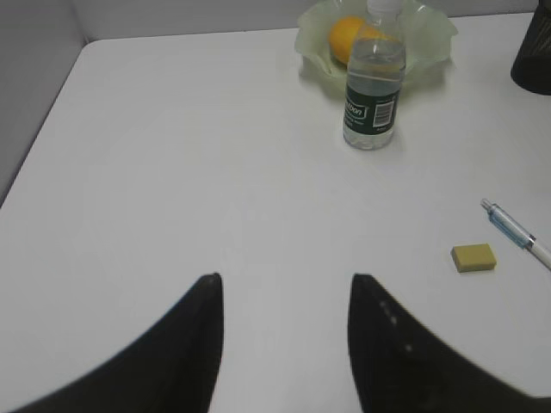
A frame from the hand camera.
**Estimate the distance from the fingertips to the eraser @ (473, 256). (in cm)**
31.6 cm

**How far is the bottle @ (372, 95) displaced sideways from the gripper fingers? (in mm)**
Right: 95 mm

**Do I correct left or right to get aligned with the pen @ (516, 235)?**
Right

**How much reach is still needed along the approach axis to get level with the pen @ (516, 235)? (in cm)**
26.1 cm

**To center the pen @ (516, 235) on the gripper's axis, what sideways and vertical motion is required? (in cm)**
Right: 22.1 cm; down: 10.5 cm

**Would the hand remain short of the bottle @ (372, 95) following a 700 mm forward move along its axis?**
No

